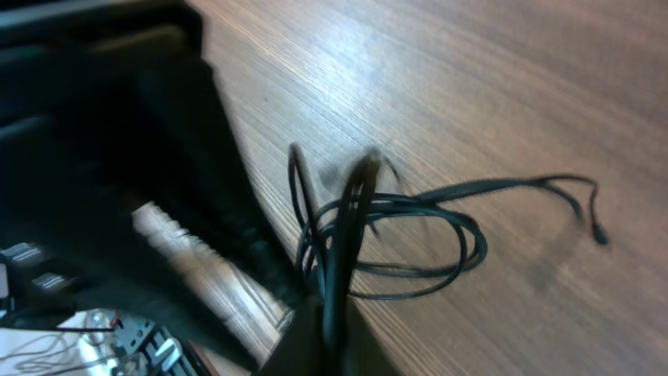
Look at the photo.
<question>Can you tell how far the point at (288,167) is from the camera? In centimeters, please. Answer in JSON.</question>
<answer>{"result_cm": 41.8}</answer>
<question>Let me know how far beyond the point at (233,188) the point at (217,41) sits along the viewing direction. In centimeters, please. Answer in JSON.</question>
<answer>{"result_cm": 40.8}</answer>
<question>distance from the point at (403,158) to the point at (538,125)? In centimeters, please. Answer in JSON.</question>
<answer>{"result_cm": 13.1}</answer>
